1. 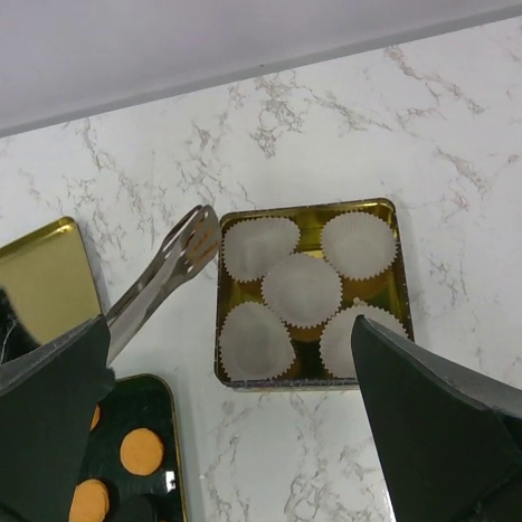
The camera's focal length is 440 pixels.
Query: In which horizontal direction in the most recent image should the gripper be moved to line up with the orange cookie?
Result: Left.
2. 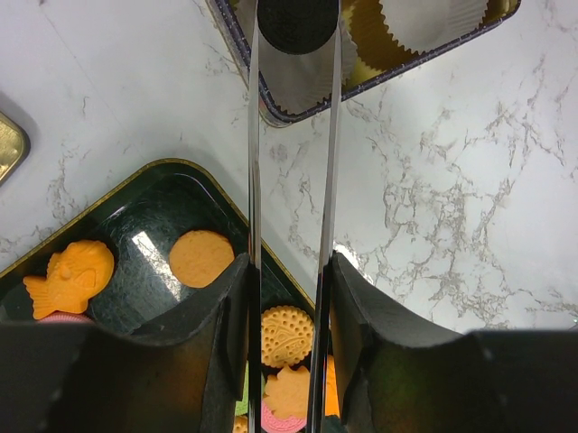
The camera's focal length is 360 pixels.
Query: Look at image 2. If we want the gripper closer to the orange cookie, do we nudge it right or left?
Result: Left.
